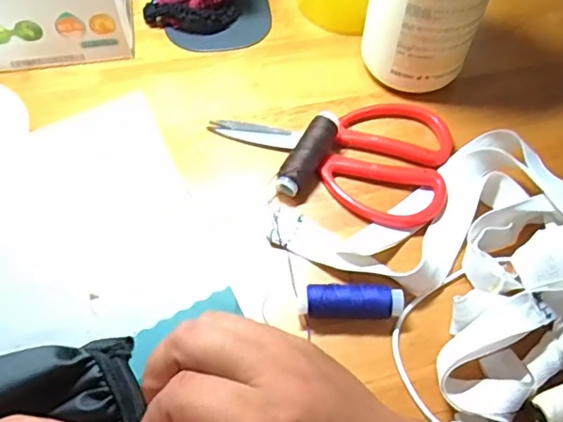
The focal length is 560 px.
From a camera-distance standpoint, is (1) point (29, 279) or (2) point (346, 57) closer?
(1) point (29, 279)

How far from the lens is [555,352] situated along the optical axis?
0.998 feet

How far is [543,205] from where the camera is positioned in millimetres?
335

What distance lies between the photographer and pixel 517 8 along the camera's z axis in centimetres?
46.3

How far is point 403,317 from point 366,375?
1.59 inches

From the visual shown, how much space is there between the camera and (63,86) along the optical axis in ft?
1.325

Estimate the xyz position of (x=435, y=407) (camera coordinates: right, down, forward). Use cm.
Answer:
(8.3, 10.5, 30.0)

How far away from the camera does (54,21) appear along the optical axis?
1.246 ft

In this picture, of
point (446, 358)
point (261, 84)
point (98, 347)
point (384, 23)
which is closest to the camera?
point (98, 347)

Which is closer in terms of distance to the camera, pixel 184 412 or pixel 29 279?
pixel 184 412

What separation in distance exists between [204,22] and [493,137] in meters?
0.225

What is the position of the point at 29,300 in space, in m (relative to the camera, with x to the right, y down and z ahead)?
(-0.122, 0.044, 0.273)

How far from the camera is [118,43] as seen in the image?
0.404 metres

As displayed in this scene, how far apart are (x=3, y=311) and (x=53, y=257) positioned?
0.034m

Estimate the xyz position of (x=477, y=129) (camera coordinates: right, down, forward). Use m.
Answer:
(0.139, -0.058, 0.398)

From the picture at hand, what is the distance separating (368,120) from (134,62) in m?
0.181

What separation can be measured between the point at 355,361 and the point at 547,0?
0.345 m

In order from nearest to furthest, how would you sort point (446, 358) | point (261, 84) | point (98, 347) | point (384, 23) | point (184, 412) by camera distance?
1. point (184, 412)
2. point (98, 347)
3. point (446, 358)
4. point (384, 23)
5. point (261, 84)

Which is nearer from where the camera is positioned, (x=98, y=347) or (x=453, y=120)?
(x=98, y=347)

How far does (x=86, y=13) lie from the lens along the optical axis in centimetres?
37.8

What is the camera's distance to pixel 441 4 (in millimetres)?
332

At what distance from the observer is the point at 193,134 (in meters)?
0.386

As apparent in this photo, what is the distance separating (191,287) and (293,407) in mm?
110
